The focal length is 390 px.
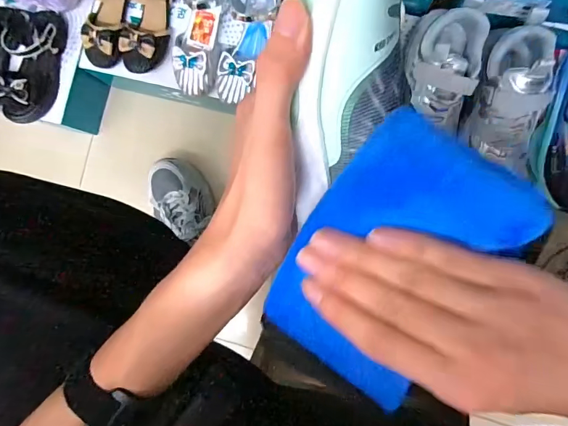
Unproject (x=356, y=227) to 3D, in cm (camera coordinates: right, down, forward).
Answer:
(3.7, 0.7, 19.7)

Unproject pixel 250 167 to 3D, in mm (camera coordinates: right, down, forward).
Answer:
(-18, -24, 206)

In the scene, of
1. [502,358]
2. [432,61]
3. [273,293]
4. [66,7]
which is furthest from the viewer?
[66,7]

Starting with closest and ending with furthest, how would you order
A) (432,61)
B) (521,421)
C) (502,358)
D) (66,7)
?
(502,358)
(521,421)
(432,61)
(66,7)

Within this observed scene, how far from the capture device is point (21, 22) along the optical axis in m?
0.66

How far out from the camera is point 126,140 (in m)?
0.79

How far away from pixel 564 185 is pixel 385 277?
0.52 meters

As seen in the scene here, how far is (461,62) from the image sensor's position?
55.4 cm

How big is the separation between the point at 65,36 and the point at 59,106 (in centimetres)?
12.5

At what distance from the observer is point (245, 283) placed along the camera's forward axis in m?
0.23

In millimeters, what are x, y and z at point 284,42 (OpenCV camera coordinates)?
(0, -79, 179)

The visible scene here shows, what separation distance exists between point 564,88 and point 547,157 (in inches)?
4.19

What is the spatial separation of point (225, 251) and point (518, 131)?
0.50m

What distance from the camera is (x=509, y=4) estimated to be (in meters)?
0.54

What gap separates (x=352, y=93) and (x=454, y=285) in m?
0.11

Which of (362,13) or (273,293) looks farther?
(273,293)

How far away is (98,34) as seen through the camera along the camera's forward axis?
2.085 feet

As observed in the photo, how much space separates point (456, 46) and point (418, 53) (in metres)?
0.09

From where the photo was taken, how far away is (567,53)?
0.60m

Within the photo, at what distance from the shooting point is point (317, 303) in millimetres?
216

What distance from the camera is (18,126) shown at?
2.337 ft

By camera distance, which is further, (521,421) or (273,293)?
(521,421)

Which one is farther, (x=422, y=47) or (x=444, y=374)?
(x=422, y=47)
